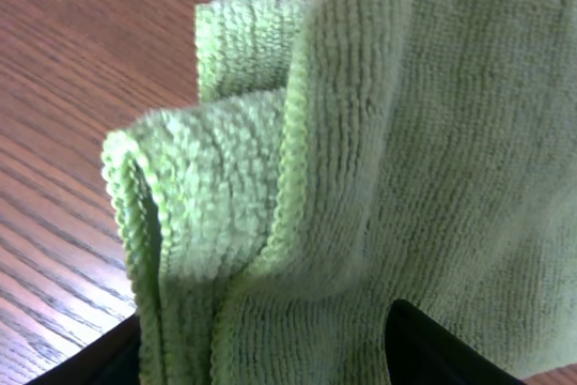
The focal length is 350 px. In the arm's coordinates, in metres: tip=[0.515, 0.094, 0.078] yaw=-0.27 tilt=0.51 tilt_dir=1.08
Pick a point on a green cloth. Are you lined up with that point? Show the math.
Green cloth: at (269, 191)
Going straight down, the gripper lands at: (274, 316)
Gap right in the picture ≈ -0.005 m
Gap up in the picture ≈ 0.033 m
Picture right, in the arm's axes = (cos(yaw), sin(yaw)) = (cos(-0.27), sin(-0.27)) = (0.964, -0.267)
Picture up, in the arm's axes = (-sin(yaw), cos(yaw)) = (0.267, 0.964)
Move = gap right * picture right + gap up * picture up = -0.005 * (0.964, -0.267) + 0.033 * (0.267, 0.964) = (0.004, 0.033) m
New position = tip + move = (0.515, 0.094) + (0.004, 0.033) = (0.519, 0.127) m
Length of the move = sqrt(0.004^2 + 0.033^2) = 0.033 m
Lined up (within 0.02 m)? 0.033 >= 0.02, so no
